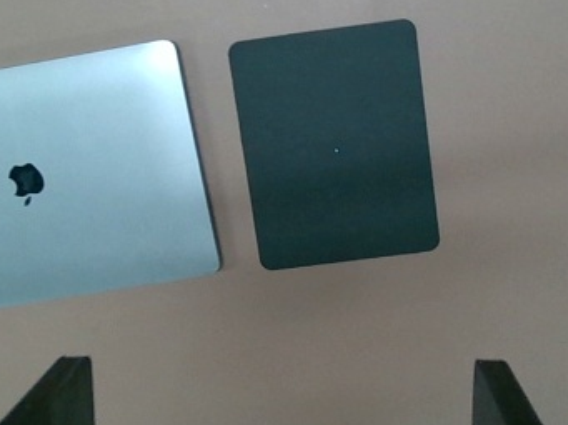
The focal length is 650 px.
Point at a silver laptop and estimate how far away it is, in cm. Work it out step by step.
Position in the image: (44, 180)
Edges: (9, 69), (51, 297)
Apparent size = √((51 - 9)² + (297 - 69)²) = 232 px
Physical size ≈ 20.8 cm
Distance = focal length · physical size / apparent size = 650 · 20.8 / 232 = 58.3 cm
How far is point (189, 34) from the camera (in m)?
0.559
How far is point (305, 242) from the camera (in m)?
0.583
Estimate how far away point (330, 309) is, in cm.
59.3
